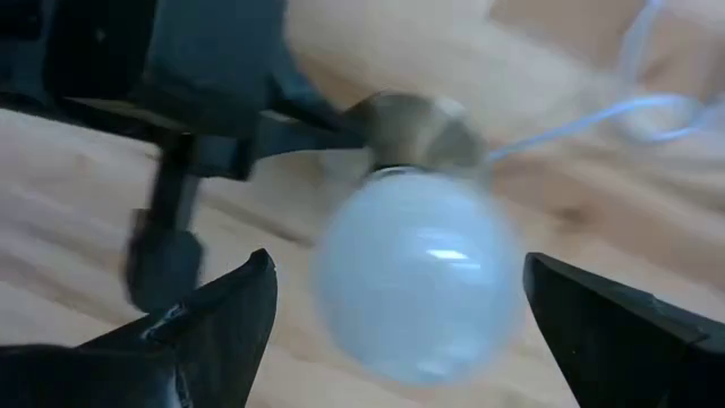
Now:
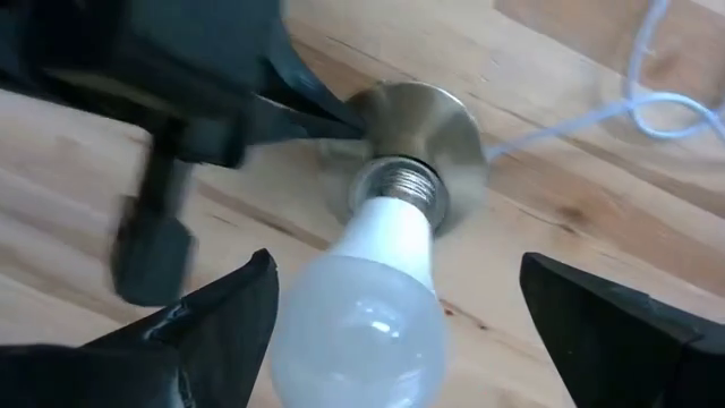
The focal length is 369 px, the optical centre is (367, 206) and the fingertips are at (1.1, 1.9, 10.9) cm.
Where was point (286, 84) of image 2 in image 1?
[290, 99]
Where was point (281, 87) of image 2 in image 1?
[285, 102]
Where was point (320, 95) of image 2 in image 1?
[321, 108]
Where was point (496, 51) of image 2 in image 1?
[491, 62]
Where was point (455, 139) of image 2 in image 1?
[454, 146]
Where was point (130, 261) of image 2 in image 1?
[142, 270]
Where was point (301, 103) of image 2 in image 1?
[305, 116]
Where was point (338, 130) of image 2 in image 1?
[340, 140]
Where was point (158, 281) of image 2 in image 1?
[171, 290]
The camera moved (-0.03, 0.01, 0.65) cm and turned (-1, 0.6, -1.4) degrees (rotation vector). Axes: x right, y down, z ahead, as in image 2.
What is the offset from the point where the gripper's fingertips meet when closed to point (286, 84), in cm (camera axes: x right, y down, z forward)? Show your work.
Same point in image 1: (290, 99)
Lens distortion: small
Corrected for the turn = (290, 99) rotated by (1, -0.6, 1.4) degrees = (288, 90)
Parallax in y = 90 − 84 = 6 px, too small to triangulate
Depth by eye ≈ 15.8 cm
Right of the camera = (x − centre x) × depth / focal length = (286 − 367) × 15.8 / 369 = -3.5 cm
Down from the camera = (y − centre y) × depth / focal length = (84 − 206) × 15.8 / 369 = -5.2 cm
Offset = (right, down, depth) − fingertips = (-3.5, -5.2, 15.8) − (1.1, 1.9, 10.9) = (-4.6, -7.1, 4.9) cm
Between the fingers? no
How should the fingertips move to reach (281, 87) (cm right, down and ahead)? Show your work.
Same point in image 1: (285, 102)
Lens distortion: small
Corrected for the turn = (285, 102) rotated by (1, -0.6, 1.4) degrees = (283, 93)
Parallax in y = 93 − 87 = 6 px, too small to triangulate
Depth by eye ≈ 16.2 cm
Right of the camera = (x − centre x) × depth / focal length = (281 − 367) × 16.2 / 369 = -3.8 cm
Down from the camera = (y − centre y) × depth / focal length = (87 − 206) × 16.2 / 369 = -5.2 cm
Offset = (right, down, depth) − fingertips = (-3.8, -5.2, 16.2) − (1.1, 1.9, 10.9) = (-4.9, -7.1, 5.3) cm
Between the fingers? no
